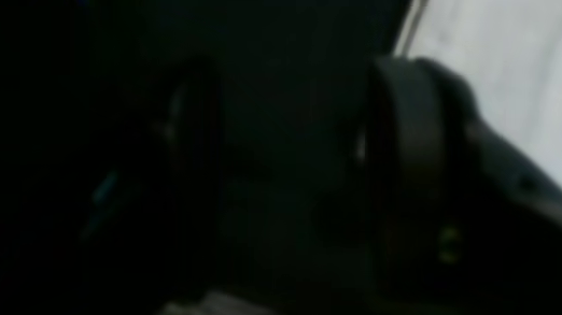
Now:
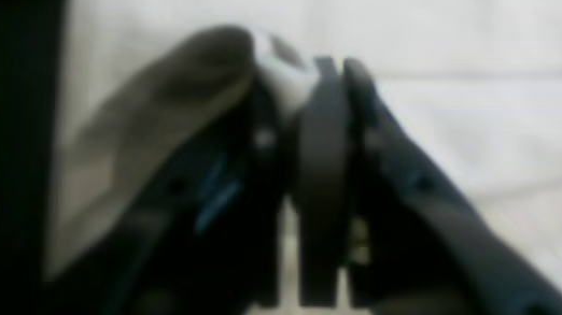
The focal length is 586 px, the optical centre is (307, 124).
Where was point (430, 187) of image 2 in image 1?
on the gripper
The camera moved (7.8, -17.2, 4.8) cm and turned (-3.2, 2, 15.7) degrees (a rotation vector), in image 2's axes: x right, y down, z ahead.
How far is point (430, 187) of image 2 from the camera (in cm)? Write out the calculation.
Same point in image 1: it moves with the camera, so can't triangulate
Depth by eye ≈ 8.7 cm
